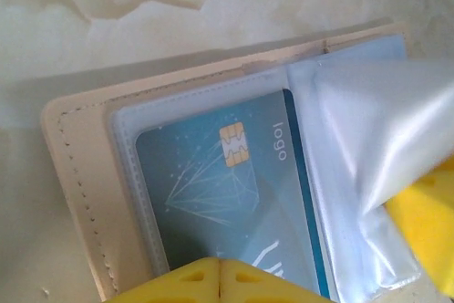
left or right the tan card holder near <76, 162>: Left.
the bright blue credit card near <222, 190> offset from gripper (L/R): Right by 1 mm.
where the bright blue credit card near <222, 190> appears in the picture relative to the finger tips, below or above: Above.
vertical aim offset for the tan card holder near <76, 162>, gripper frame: Up by 30 mm.
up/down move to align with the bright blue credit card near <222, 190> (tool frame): Up by 16 mm.
